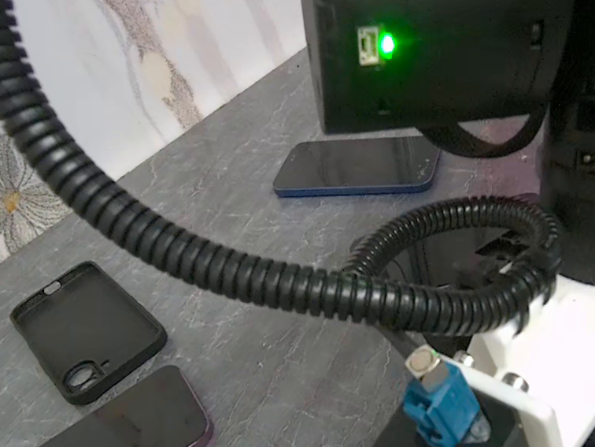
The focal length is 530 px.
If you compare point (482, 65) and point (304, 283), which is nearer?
point (304, 283)

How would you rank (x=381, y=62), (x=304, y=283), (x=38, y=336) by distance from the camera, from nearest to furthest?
1. (x=304, y=283)
2. (x=381, y=62)
3. (x=38, y=336)

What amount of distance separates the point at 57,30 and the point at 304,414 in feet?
1.595

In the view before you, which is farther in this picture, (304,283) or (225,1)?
(225,1)

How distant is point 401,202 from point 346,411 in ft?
0.619

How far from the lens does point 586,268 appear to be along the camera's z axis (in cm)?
15.1

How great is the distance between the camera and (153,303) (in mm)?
434

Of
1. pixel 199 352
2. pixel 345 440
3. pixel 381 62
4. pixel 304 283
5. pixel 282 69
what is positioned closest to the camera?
pixel 304 283

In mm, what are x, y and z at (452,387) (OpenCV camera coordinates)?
(36, 35, 115)

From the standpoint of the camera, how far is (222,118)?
666mm

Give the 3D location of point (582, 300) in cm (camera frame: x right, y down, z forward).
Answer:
(8.7, 2.1, 14.6)

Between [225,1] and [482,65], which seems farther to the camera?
[225,1]

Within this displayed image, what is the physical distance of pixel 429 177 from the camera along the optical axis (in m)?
0.431

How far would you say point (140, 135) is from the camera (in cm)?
68.7

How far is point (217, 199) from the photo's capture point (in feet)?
1.722

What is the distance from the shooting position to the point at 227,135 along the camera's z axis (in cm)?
62.7

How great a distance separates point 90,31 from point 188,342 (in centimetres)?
38.9

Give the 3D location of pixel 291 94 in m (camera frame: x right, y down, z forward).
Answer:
(0.001, -0.136, 0.660)

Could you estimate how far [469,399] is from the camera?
11.7 centimetres

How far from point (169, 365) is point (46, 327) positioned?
0.458 feet

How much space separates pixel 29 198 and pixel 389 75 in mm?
569

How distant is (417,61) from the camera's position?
4.95 inches

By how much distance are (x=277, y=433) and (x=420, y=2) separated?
0.791ft
